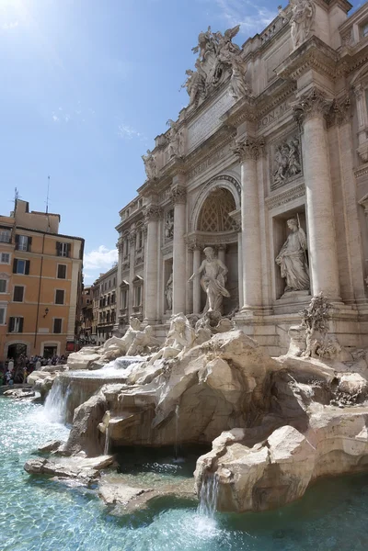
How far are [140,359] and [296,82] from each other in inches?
425

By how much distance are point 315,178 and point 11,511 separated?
407 inches

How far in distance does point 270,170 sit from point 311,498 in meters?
10.6

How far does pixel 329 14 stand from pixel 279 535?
14.8 m

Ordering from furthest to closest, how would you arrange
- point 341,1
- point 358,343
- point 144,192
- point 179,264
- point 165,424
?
point 144,192 > point 179,264 > point 341,1 > point 358,343 > point 165,424

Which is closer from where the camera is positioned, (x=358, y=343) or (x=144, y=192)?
(x=358, y=343)

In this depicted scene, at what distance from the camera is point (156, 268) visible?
20.3 metres

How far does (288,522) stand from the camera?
15.9ft

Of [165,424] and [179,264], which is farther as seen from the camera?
[179,264]

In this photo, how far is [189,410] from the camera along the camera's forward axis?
8.17 metres

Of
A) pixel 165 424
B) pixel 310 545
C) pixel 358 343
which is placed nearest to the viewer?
pixel 310 545

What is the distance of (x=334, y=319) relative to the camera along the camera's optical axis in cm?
928

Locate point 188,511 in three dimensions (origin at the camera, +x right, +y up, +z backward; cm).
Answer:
(6, -344, -522)

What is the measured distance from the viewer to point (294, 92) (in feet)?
39.0

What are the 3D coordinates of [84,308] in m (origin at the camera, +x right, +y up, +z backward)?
(-13.90, -4.55, -50.12)

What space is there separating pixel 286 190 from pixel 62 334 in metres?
19.3

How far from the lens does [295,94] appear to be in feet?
38.0

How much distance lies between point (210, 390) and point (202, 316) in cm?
666

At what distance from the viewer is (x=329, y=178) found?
10734 millimetres

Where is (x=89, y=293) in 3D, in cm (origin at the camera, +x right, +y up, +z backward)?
(-1423, -271, -5434)

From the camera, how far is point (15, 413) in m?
12.0

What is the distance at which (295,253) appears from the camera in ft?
38.2
